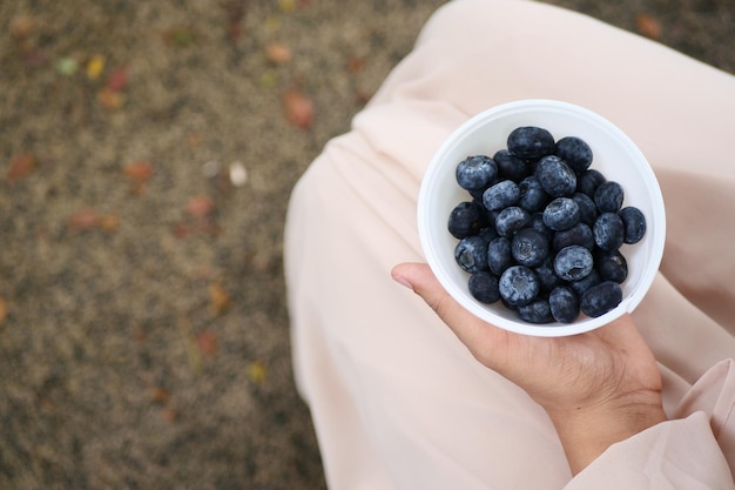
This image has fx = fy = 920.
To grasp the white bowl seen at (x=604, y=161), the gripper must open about 9.9 centimetres.
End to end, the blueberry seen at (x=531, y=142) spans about 1.9 centimetres.
